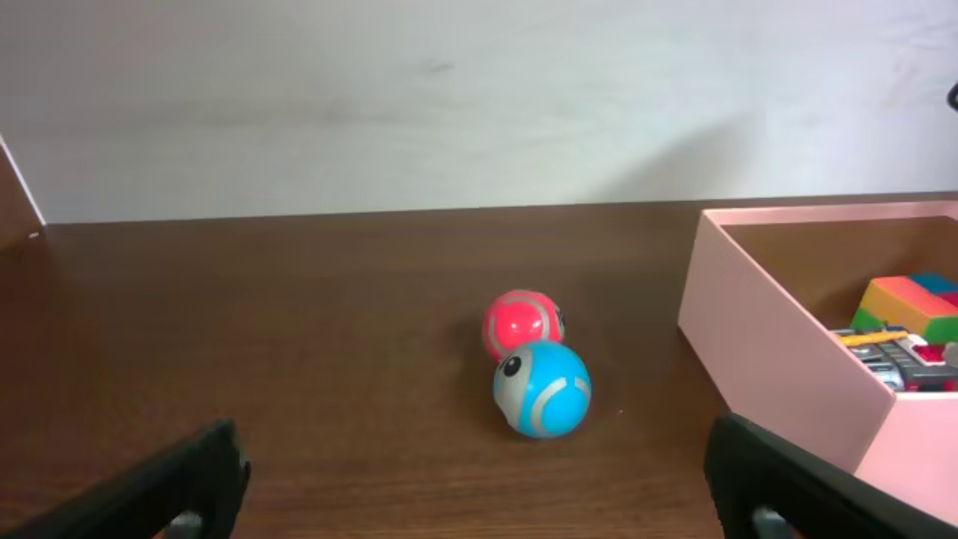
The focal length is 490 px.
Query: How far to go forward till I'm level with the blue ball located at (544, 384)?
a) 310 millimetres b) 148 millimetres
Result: b
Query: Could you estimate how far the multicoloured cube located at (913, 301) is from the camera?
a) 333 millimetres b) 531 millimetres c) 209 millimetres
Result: a
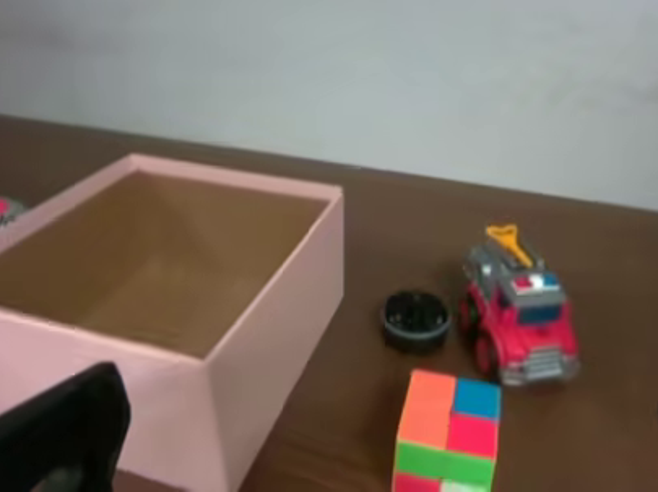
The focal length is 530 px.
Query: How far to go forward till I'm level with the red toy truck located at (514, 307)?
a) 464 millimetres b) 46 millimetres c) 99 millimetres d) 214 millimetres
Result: d
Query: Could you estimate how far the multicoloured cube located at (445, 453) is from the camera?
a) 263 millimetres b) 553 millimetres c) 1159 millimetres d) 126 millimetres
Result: a
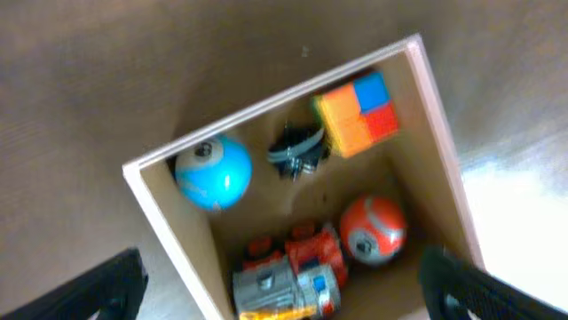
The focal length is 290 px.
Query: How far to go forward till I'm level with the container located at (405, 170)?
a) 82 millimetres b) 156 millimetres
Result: b
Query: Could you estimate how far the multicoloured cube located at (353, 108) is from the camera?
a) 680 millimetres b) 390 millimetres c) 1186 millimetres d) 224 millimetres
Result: d
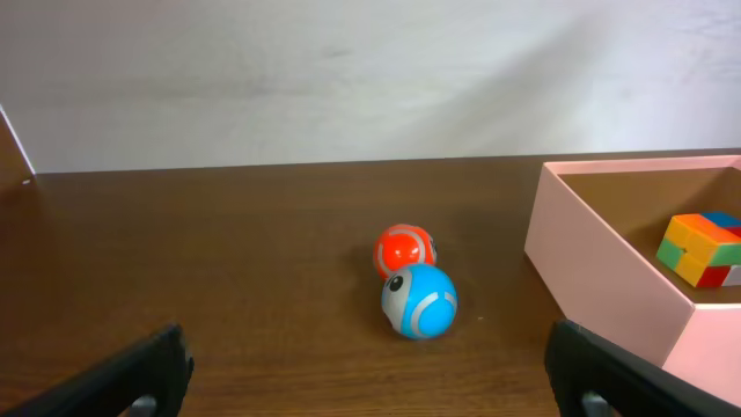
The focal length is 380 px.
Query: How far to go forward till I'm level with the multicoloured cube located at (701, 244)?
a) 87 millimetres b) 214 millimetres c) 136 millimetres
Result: b
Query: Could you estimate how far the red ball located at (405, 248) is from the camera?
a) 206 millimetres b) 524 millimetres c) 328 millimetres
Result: c
